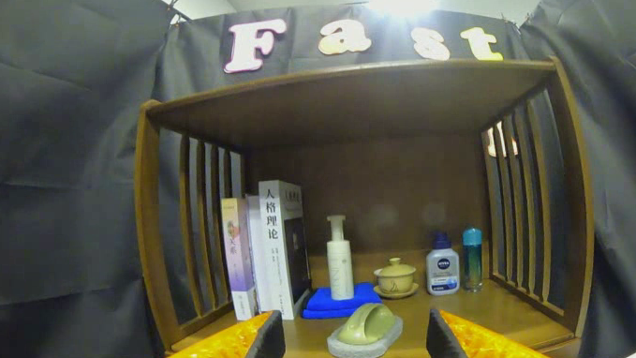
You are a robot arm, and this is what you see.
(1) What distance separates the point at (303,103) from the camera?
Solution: 414 millimeters
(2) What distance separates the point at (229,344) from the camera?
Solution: 104 millimeters
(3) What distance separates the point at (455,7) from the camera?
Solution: 2064 millimeters
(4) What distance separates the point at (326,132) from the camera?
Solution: 570 millimeters
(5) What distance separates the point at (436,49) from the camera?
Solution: 1398 millimeters
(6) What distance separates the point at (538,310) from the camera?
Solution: 332 millimeters
